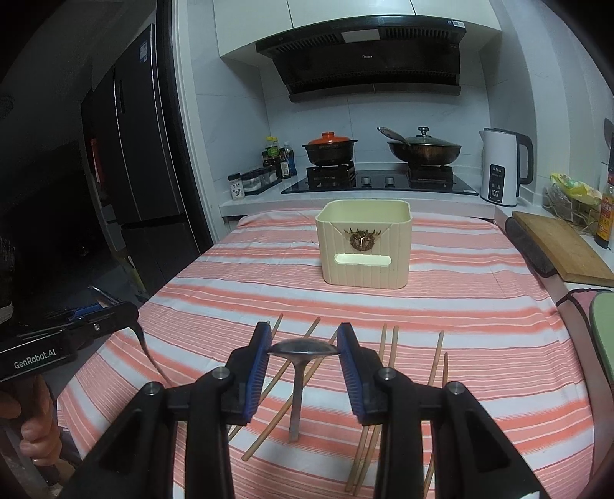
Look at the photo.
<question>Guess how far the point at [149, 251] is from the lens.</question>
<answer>122.3 centimeters</answer>
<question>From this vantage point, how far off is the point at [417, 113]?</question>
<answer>90.9 centimeters</answer>
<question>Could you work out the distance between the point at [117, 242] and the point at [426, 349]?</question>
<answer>283.9 centimeters</answer>
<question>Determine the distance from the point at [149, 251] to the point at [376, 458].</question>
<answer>149.0 centimeters</answer>
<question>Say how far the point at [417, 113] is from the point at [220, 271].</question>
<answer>116.7 centimeters</answer>
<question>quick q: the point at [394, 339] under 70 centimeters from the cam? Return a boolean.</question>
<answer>True</answer>
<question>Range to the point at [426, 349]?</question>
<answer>26.9 centimeters</answer>
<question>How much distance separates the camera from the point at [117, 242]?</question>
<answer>200.4 centimeters</answer>
